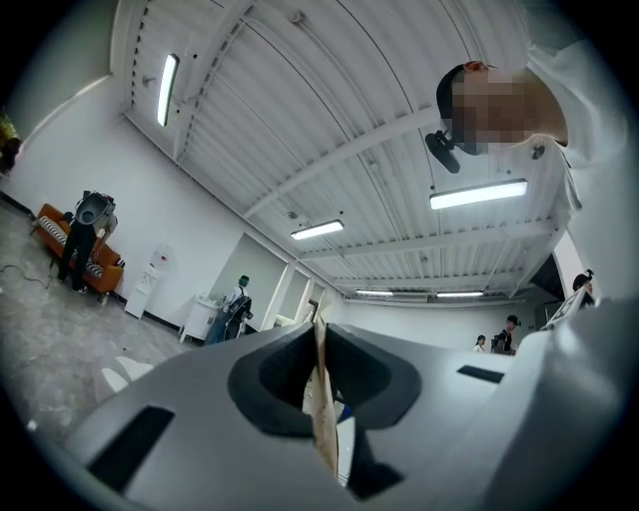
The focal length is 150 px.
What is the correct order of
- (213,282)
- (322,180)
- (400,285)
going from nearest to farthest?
(322,180), (213,282), (400,285)

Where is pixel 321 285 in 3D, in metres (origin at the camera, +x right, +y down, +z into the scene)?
(0.090, 1.069, 4.782)

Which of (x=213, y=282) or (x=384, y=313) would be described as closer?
(x=213, y=282)

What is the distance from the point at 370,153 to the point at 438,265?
2874 mm

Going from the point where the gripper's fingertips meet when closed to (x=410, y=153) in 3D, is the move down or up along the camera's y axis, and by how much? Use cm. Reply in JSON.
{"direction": "up", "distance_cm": 114.9}

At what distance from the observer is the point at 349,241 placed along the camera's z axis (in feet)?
10.264

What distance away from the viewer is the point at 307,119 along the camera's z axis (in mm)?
1339

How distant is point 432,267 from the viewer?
2986mm

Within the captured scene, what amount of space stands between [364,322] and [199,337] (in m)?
4.535

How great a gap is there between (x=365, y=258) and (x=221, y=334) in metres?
3.288

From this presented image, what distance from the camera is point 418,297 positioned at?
403.1cm

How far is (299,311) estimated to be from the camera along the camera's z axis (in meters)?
4.326

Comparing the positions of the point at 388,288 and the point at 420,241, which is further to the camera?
the point at 388,288

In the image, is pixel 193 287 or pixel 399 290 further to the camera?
pixel 399 290

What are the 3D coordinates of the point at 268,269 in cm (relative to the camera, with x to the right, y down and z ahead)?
(-131.7, 44.2, 375.6)

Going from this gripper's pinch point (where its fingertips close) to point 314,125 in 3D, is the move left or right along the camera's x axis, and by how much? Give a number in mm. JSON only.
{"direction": "left", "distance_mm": 66}

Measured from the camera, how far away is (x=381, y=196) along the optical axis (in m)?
1.939

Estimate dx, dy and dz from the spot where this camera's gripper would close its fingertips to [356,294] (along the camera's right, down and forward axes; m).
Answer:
(1.273, 1.380, 4.825)

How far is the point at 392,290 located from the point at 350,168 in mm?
3914

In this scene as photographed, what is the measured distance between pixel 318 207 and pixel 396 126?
1697 mm

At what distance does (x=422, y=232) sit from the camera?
2.243m

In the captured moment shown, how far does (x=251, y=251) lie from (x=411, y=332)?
506.0 cm

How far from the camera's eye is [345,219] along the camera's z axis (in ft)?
8.480

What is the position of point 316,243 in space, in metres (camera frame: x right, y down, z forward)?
(-0.077, -0.238, 3.604)

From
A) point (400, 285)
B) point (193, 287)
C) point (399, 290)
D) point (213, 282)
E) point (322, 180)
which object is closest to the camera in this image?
point (322, 180)

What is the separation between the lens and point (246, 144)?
1.758 meters

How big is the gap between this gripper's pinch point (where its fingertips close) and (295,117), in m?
2.022
